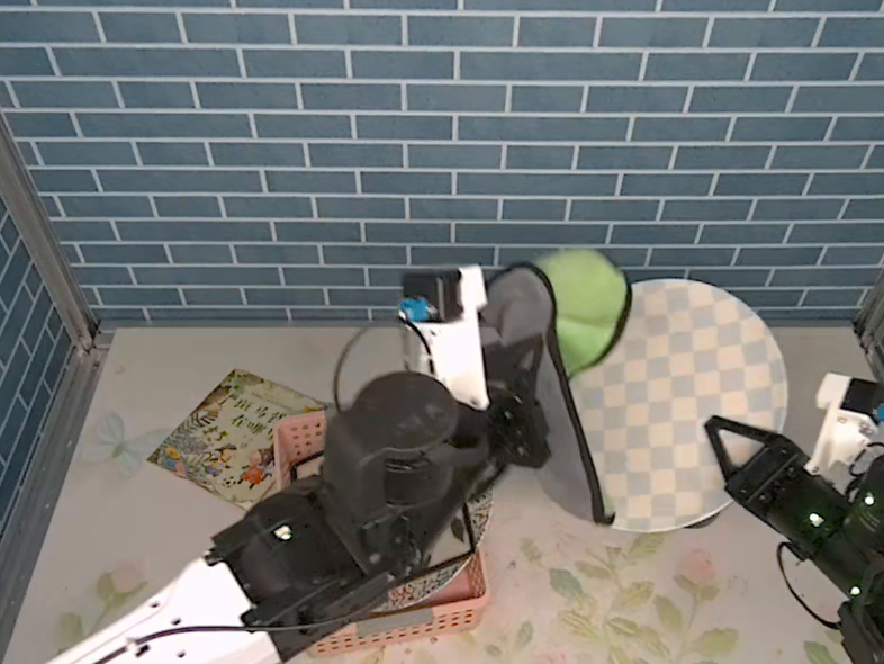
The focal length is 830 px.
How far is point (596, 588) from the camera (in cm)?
96.3
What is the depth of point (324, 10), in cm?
90.6
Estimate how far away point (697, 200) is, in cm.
110.3
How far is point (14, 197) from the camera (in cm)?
106.2
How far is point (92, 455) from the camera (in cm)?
108.9
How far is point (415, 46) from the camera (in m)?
0.94
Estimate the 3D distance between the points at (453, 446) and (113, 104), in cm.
78.9
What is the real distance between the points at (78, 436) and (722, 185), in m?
0.92
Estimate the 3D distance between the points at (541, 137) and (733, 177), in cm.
26.1
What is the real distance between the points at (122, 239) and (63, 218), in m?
0.08
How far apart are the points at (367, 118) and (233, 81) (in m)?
0.16
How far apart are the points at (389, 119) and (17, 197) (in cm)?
49.2
